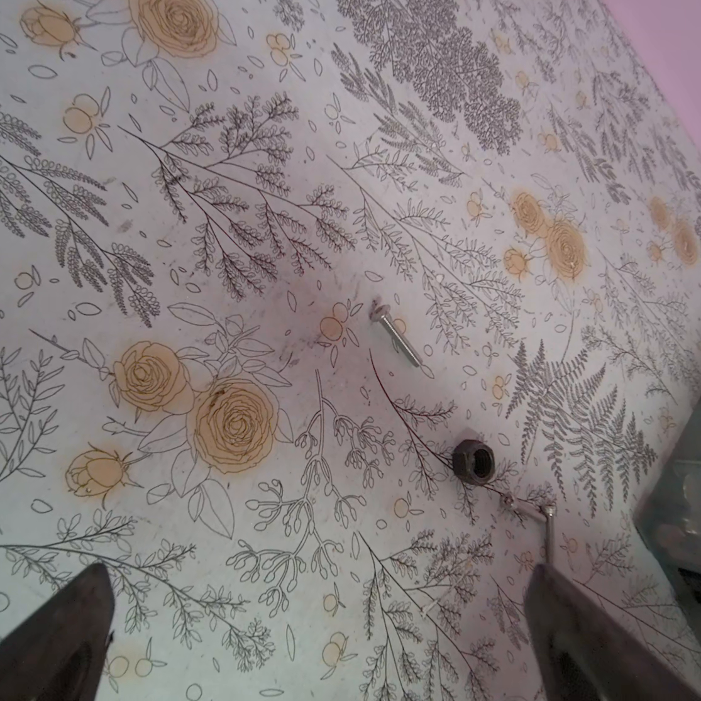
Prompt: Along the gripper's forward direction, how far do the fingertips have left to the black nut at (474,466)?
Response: 0.121 metres

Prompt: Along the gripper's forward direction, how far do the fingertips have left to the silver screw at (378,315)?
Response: 0.141 metres

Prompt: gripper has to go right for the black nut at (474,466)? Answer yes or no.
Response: yes

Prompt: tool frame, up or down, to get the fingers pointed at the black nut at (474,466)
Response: down

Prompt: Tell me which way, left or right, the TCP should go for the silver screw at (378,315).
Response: right

